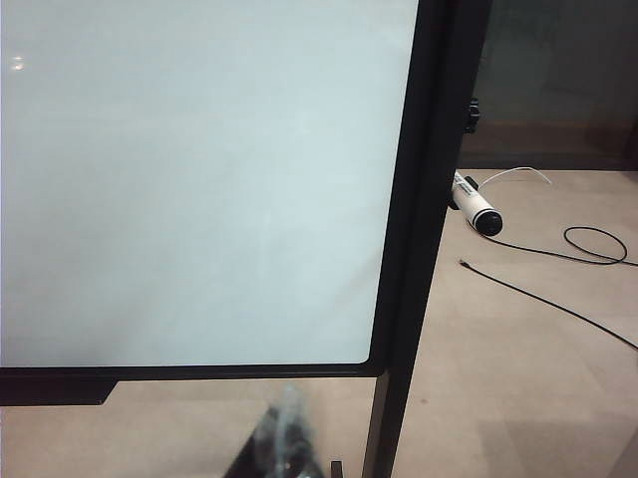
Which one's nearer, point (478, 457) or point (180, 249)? Point (180, 249) is in front.
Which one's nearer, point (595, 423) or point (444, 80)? Point (444, 80) is in front.
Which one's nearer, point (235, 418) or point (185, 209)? Point (185, 209) is in front.
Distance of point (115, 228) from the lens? Roughly 31.1 cm from the viewpoint.
